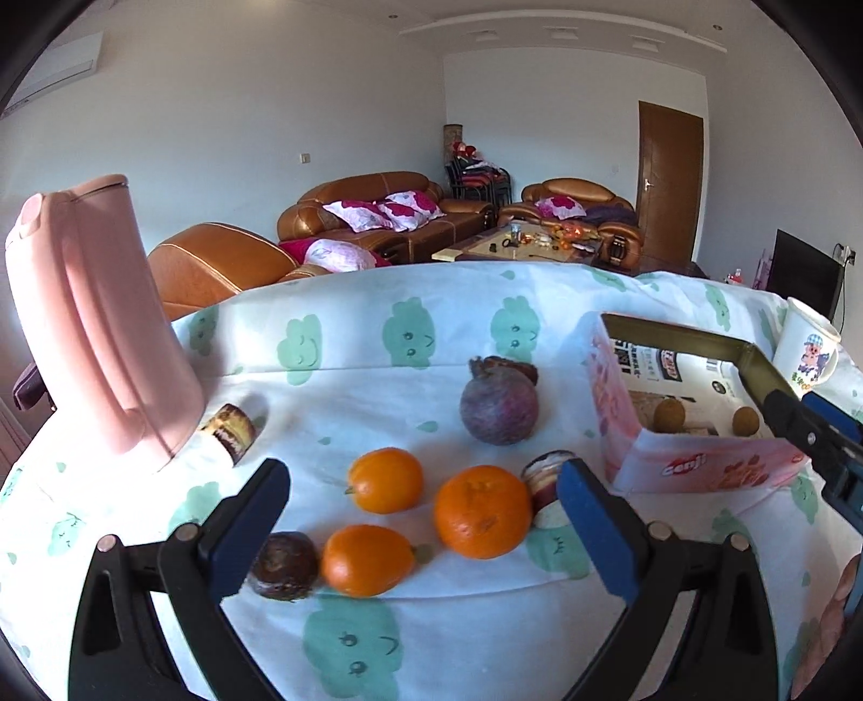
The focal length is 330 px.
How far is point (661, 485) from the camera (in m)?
0.151
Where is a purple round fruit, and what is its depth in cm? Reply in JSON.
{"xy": [500, 404], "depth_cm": 18.0}
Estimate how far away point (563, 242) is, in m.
1.802
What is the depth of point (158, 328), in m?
0.191
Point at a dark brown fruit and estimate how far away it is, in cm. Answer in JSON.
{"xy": [284, 566], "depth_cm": 11.8}
